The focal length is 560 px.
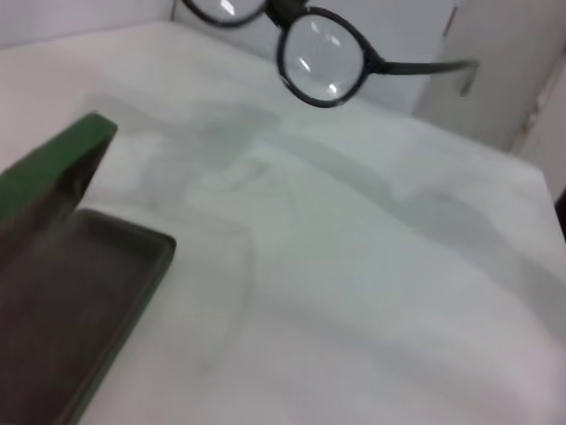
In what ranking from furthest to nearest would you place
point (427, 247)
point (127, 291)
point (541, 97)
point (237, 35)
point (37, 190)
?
point (541, 97) → point (237, 35) → point (427, 247) → point (127, 291) → point (37, 190)

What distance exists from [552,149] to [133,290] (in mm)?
1691

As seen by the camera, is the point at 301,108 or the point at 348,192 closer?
the point at 348,192

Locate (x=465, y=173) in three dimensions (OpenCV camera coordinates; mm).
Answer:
(214, -46, 672)

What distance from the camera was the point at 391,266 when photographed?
43.3 centimetres

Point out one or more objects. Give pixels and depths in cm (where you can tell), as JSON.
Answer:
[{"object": "glasses", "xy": [322, 60]}, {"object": "case", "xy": [49, 309], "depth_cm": 27.9}]

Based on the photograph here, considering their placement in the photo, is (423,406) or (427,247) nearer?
(423,406)

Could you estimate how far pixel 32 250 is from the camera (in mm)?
308

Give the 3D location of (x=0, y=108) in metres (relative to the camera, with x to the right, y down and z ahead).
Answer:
(-0.227, -0.084, 0.457)

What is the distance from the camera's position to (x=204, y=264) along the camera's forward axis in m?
0.36

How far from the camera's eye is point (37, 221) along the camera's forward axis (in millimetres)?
281

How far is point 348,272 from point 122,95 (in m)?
0.30

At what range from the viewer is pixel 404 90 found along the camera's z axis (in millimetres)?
816

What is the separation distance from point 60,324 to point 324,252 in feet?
0.67

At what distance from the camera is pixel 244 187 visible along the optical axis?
471 mm

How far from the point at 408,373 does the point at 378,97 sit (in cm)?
56.3

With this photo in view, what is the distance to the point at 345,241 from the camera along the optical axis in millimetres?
445

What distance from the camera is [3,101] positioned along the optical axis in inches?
18.44
